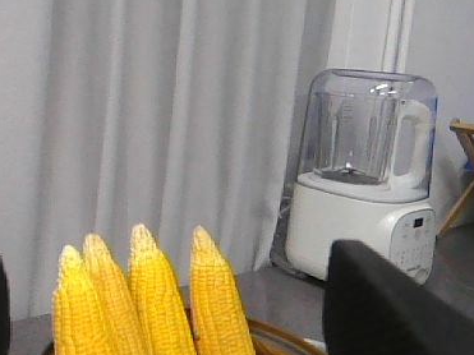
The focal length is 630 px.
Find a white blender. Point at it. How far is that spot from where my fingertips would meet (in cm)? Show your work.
Where the fingertips would meet: at (163, 289), depth ~ 12.0 cm
White blender: at (366, 151), depth ~ 107.5 cm
Ahead = object depth - fingertip depth = 107.5 - 12.0 = 95.5 cm
Right of the fingertips ~ 34.7 cm
Down from the fingertips ~ 0.3 cm
Distance = sqrt(ahead**2 + right**2 + down**2) = sqrt(95.5**2 + 34.7**2 + 0.3**2) = 101.6 cm
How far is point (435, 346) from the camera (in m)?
0.080
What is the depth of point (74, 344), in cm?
45.3
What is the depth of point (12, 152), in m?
0.795
